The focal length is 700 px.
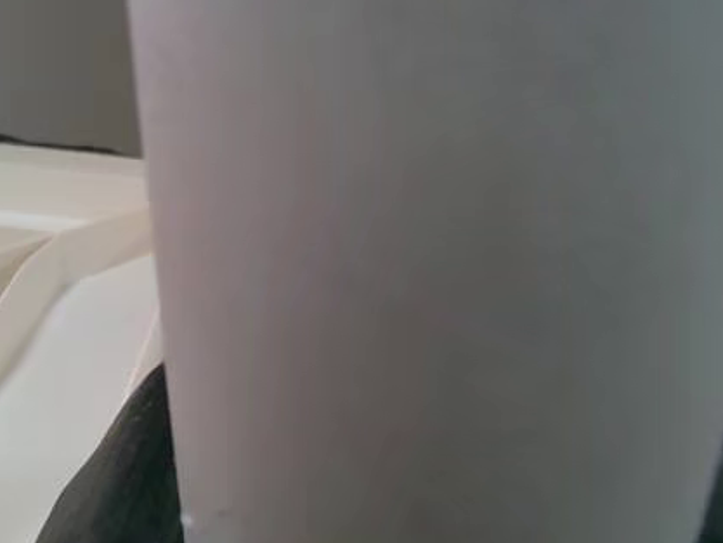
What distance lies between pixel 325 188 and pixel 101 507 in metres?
0.04

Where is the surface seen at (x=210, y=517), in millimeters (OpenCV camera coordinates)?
(-12, 20, 56)

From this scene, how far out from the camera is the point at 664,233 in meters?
0.05

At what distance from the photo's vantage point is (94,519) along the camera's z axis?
0.06m

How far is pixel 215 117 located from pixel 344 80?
0.01 metres

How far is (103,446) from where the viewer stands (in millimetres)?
69

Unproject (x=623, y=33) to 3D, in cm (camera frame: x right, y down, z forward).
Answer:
(1.7, -1.6, 4.8)

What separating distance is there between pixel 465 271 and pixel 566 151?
11 mm

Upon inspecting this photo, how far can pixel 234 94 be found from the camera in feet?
0.16

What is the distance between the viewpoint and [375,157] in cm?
4.9

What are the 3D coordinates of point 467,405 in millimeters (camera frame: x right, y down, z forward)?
(8, 10, 54)

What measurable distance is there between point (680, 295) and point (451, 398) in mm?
19

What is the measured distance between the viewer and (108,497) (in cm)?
6.1

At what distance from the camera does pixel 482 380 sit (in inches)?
2.13

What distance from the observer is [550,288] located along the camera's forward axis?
0.172ft

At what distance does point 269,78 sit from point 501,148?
0.02m

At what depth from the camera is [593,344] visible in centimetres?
5.4
